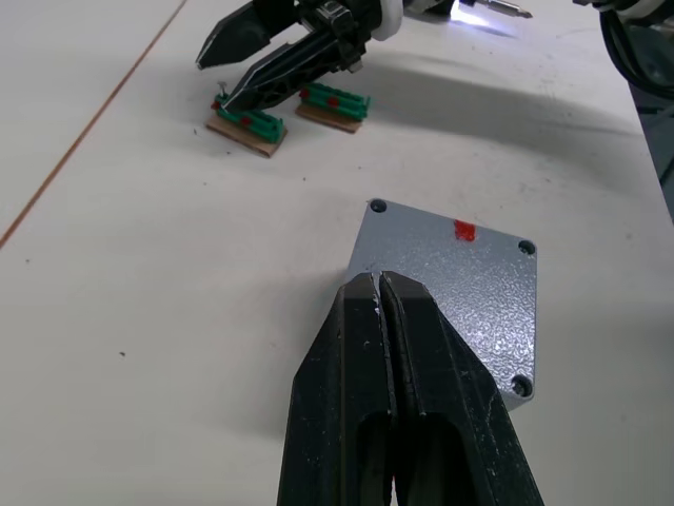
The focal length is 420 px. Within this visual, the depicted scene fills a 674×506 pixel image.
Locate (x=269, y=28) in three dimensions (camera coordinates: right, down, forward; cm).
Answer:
(-4.5, -14.5, 26.9)

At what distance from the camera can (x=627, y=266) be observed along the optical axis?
0.252 m

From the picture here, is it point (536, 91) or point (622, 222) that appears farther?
point (536, 91)

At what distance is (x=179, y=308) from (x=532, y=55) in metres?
0.366

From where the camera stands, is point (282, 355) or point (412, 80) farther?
point (412, 80)

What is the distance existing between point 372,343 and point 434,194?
21.0 centimetres

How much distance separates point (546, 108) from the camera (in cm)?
32.9

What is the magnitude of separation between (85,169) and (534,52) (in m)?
0.378

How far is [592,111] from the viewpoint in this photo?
335mm

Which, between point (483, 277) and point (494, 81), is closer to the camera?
point (483, 277)

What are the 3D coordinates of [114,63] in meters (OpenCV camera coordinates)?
(-0.162, -0.136, 0.296)

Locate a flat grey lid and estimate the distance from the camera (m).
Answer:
(453, 285), 0.164 m

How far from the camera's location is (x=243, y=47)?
0.885ft

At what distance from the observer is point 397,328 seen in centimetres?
7.3

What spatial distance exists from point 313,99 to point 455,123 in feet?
0.350

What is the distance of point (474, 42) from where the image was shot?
36.8cm

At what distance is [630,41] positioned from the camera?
27.5cm

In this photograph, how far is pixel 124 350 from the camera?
190mm
